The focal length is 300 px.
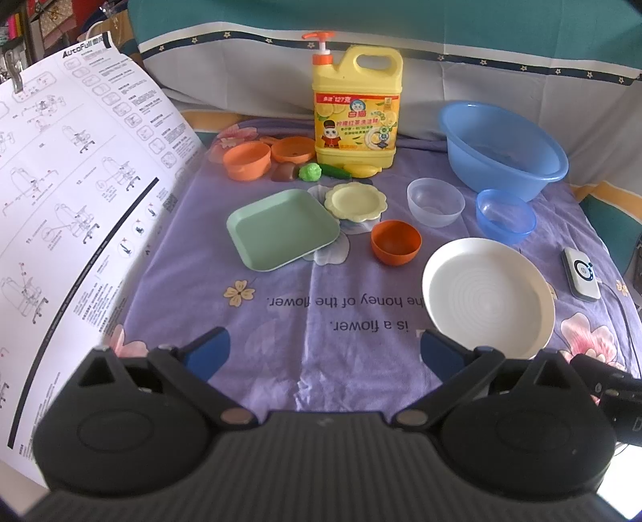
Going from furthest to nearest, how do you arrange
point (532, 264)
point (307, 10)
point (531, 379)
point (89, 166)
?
1. point (307, 10)
2. point (89, 166)
3. point (532, 264)
4. point (531, 379)

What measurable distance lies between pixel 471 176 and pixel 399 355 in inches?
13.65

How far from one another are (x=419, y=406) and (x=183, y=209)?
510 mm

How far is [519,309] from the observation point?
32.0cm

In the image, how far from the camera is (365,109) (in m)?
0.448

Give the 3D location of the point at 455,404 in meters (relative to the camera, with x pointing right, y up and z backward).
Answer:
(0.033, -0.037, -0.063)

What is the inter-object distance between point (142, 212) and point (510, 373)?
55.8 centimetres

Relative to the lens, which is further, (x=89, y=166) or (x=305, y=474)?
(x=89, y=166)

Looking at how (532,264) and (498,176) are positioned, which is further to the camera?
(498,176)

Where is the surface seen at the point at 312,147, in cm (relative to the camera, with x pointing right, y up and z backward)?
(-2.1, 22.0, -56.8)

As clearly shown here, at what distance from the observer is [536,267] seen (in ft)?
1.198

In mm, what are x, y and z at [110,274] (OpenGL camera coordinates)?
(-332, -27, -377)

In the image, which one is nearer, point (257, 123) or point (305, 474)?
point (305, 474)

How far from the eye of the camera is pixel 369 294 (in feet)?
1.147

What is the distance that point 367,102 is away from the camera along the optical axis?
1.439ft

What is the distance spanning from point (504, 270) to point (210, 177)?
1.749ft

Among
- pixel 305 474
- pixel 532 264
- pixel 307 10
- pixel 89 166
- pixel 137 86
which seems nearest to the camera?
pixel 305 474

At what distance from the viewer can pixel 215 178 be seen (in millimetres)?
533

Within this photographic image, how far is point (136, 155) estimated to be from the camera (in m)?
0.477

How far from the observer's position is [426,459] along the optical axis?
4.5 centimetres

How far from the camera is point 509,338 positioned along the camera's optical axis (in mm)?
297

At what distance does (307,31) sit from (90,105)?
475mm

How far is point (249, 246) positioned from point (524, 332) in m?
0.387
